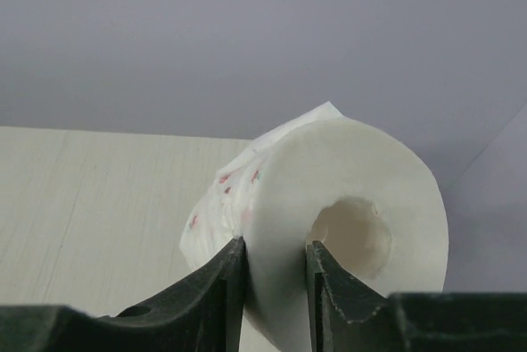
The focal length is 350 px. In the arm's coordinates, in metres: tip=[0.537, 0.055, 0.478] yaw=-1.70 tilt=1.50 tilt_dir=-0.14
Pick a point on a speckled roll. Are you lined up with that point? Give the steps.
Speckled roll: pixel (374, 180)
Spot straight below the gripper: (284, 242)
Error right in the image ≈ 0.038 m
Error up in the image ≈ 0.026 m
Image right, in the arm's axes = (cos(yaw), sin(yaw)) = (cos(-1.70), sin(-1.70)) = (-0.129, -0.992)
Image up, in the arm's axes = (-sin(yaw), cos(yaw)) = (0.992, -0.129)
Move = error right × image right + error up × image up = 0.038 × (-0.129, -0.992) + 0.026 × (0.992, -0.129) = (0.021, -0.041) m
Target = tip + move = (0.537, 0.055) + (0.021, -0.041) = (0.558, 0.014) m
Length of the move = √(0.021² + (-0.041)²) = 0.046 m
Lined up (within 0.02 m)? 0.046 ≥ 0.02, so no
